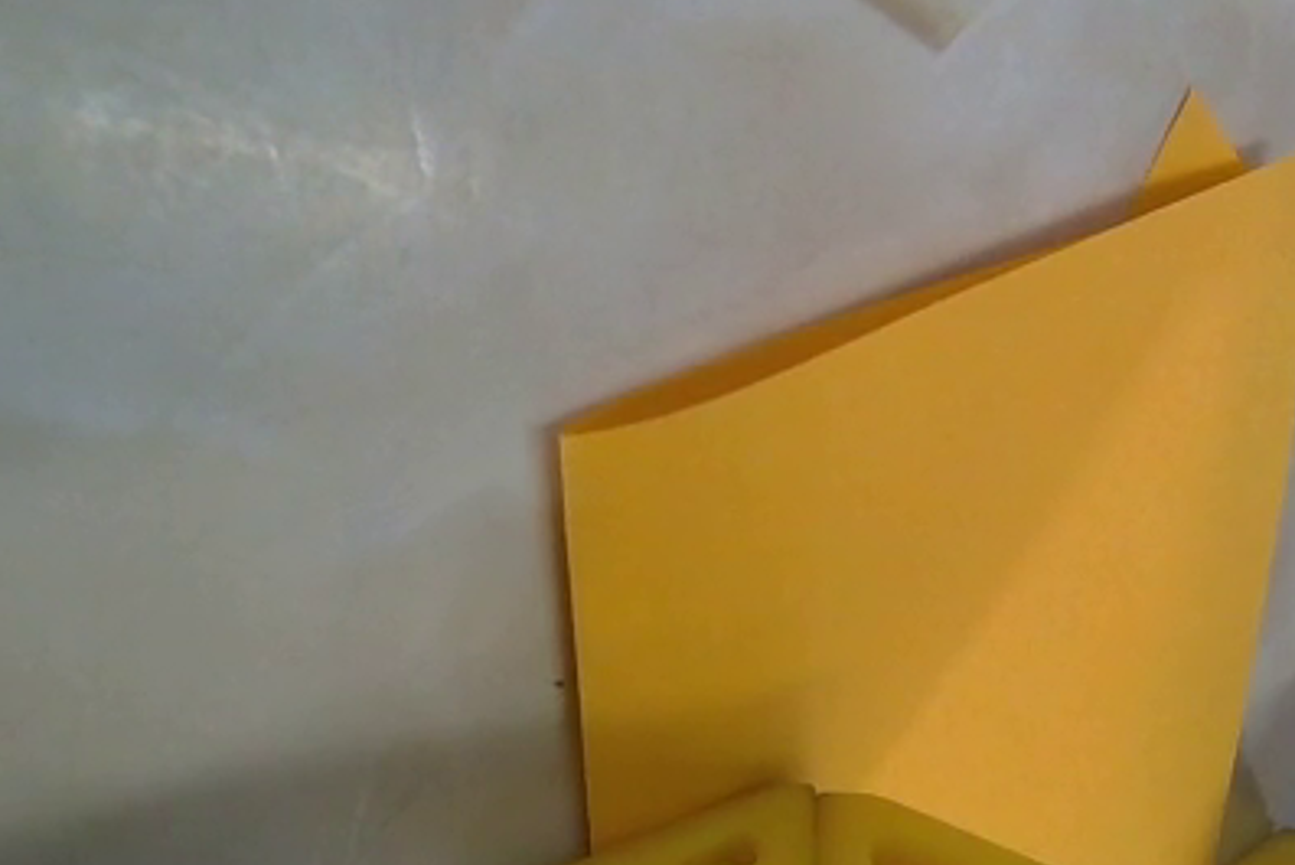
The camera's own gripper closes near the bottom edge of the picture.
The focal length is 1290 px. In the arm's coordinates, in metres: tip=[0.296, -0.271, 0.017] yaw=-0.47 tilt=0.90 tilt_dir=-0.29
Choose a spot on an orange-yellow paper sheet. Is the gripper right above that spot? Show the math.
Orange-yellow paper sheet: at (931, 550)
Going straight down, the gripper lands at: (772, 835)
Error right in the picture ≈ 0.017 m
Error up in the picture ≈ 0.019 m
Picture right, in the arm's axes = (cos(yaw), sin(yaw)) = (cos(-0.47), sin(-0.47)) = (0.892, -0.453)
Picture up, in the arm's axes = (-sin(yaw), cos(yaw)) = (0.453, 0.892)
Move = error right × picture right + error up × picture up = 0.017 × (0.892, -0.453) + 0.019 × (0.453, 0.892) = (0.024, 0.009) m
New position = tip + move = (0.296, -0.271) + (0.024, 0.009) = (0.320, -0.262) m
Length of the move = √(0.024² + 0.009²) = 0.026 m
Lined up (within 0.02 m)? 0.026 ≥ 0.02, so no
